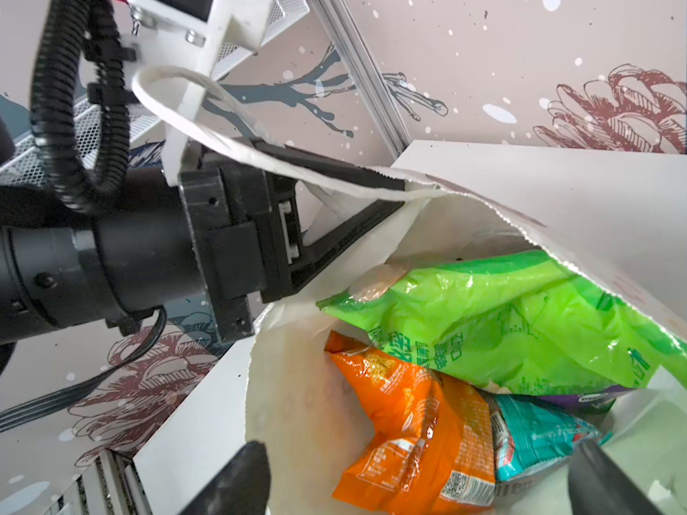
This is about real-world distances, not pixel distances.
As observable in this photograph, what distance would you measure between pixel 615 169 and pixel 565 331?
40.7 cm

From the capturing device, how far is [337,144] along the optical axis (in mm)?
819

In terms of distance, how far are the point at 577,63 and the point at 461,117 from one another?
24.6 cm

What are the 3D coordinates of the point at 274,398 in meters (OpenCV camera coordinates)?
(-0.035, 0.071, 0.232)

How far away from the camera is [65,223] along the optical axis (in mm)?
169

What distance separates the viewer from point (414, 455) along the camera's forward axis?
23.6cm

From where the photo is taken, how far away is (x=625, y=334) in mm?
180

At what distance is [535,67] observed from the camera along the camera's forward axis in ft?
1.752

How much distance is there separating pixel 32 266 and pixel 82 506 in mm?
642

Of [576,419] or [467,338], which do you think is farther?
[576,419]

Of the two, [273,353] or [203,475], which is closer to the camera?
[273,353]

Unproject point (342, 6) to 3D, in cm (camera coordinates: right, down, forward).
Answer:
(0.1, -43.3, 72.4)

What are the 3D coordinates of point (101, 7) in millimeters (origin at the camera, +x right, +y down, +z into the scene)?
(-86, -86, 160)

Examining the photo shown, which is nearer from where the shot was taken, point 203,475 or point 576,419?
point 576,419

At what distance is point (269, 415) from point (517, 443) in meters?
0.164

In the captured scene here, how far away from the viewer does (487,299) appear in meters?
0.202

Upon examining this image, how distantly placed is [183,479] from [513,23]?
732 mm

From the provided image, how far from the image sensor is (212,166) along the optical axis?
16.5 cm

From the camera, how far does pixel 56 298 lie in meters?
0.169

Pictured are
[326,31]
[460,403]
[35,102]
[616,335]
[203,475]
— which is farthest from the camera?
[326,31]

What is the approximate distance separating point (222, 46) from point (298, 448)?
19.1 centimetres

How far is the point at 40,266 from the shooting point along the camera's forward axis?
0.542 feet

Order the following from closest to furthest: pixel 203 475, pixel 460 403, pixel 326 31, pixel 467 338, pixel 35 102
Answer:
pixel 35 102, pixel 467 338, pixel 460 403, pixel 203 475, pixel 326 31
